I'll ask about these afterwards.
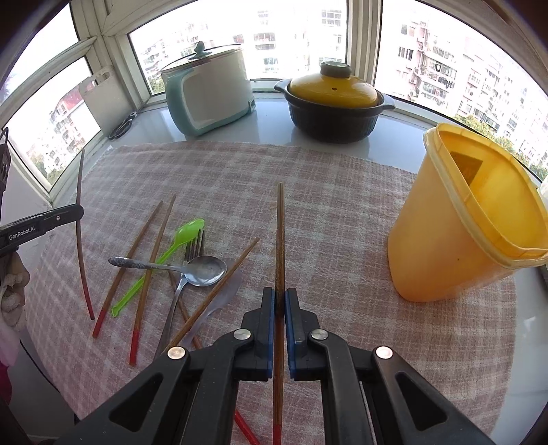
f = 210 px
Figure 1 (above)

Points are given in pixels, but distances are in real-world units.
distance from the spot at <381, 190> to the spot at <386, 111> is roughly 27.9 cm
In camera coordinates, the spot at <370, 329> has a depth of 17.4 cm.
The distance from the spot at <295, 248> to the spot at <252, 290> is 6.3 cm.
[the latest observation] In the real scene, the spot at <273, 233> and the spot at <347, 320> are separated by 12.2 cm, point to point.
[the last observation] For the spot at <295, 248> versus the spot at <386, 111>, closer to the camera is the spot at <295, 248>.
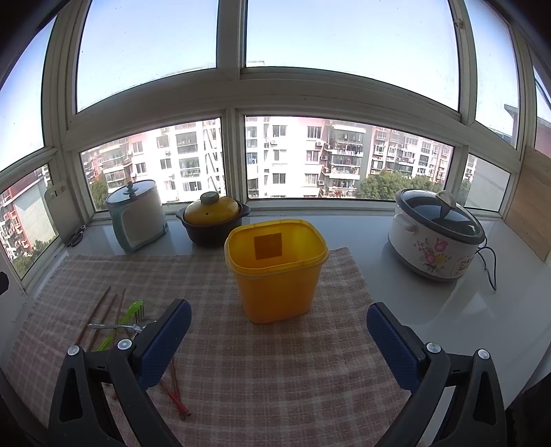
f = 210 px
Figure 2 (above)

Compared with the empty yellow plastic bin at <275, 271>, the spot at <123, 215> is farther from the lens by 17.1 cm.
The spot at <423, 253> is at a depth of 39.2 cm.
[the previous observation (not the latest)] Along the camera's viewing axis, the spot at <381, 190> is 25.1 cm out.
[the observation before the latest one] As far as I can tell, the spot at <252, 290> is 20.6 cm from the camera.
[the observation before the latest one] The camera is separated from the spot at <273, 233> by 23.5 cm.
